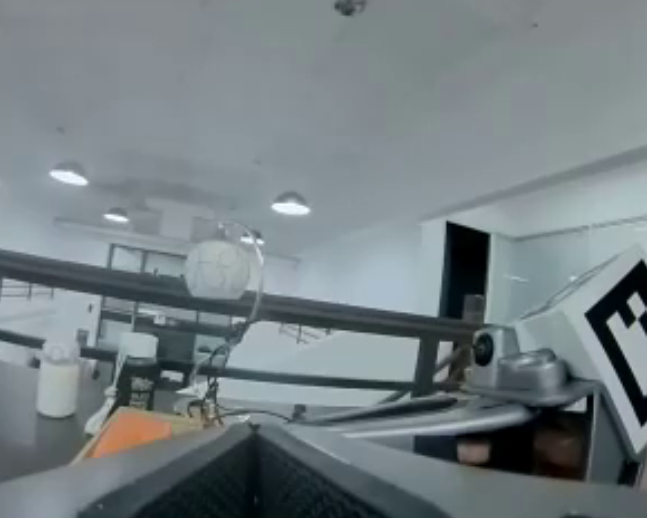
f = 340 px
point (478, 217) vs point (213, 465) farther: point (478, 217)
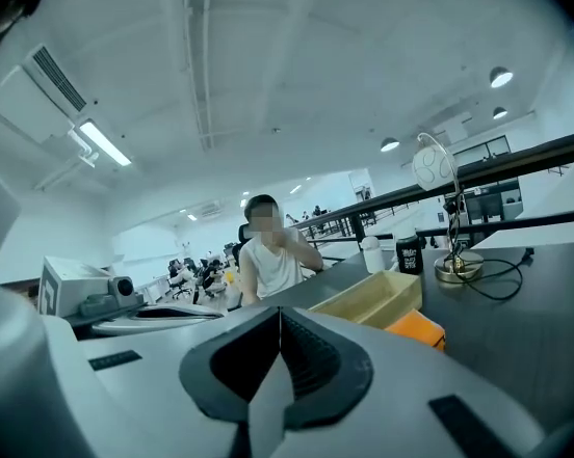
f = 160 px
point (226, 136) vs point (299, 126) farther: point (299, 126)
